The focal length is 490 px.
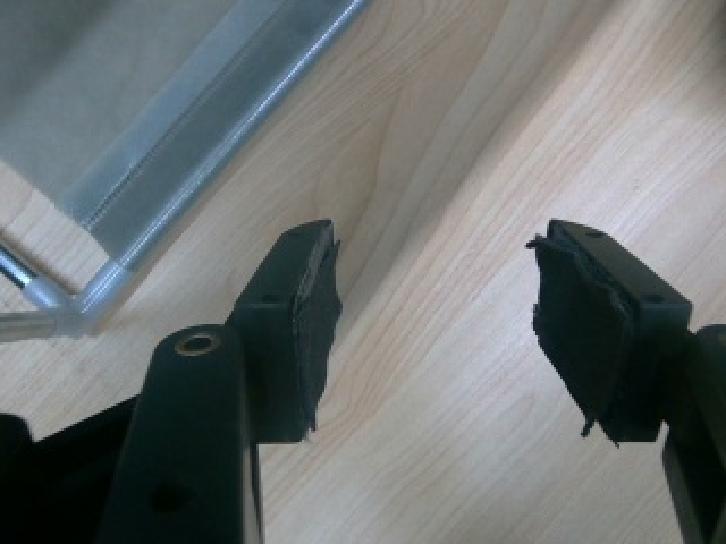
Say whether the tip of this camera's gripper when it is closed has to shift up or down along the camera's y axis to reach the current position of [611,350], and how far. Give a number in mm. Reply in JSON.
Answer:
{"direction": "down", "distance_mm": 18}

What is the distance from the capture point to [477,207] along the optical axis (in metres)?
0.213

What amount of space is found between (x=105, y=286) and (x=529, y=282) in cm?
17.8

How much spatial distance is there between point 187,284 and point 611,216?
18.8cm

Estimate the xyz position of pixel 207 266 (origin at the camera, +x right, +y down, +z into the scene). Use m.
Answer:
(-0.065, -0.002, 0.215)

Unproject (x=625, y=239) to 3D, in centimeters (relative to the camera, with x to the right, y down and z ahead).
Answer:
(11.8, -1.5, 21.1)

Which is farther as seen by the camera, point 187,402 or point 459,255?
point 459,255

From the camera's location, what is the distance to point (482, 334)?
0.695ft

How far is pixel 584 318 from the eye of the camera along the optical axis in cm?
9.1

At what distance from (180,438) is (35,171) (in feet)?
0.672

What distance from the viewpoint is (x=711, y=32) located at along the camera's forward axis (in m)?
0.212

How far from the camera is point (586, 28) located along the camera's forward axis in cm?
21.3

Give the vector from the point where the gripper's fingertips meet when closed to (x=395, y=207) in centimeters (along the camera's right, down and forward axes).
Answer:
(0.0, -2.4, 10.7)

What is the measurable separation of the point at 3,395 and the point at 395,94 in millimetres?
208

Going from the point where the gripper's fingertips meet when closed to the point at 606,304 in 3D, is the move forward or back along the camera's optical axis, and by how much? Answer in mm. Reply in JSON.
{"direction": "back", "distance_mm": 24}

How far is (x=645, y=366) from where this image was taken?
7.7cm

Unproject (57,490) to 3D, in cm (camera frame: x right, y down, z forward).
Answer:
(-3.9, 2.8, 6.6)

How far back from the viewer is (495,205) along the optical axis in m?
0.213

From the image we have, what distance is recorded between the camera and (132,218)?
215 mm

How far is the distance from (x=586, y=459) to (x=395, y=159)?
0.514 ft

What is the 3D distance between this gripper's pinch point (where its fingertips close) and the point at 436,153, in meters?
0.119

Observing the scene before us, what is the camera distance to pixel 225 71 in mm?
216

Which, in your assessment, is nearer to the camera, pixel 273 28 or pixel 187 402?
pixel 187 402

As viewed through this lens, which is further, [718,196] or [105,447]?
[718,196]

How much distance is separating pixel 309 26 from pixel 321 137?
0.048 meters
